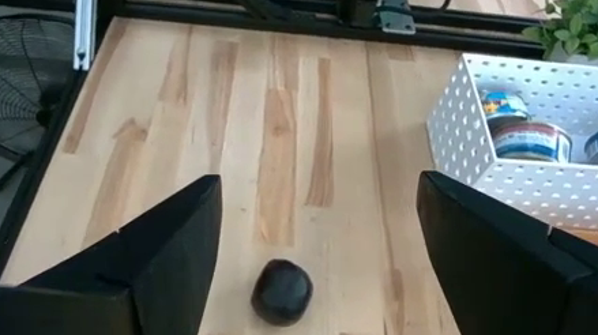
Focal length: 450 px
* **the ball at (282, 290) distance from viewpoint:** 0.388 meters
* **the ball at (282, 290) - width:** 0.049 meters
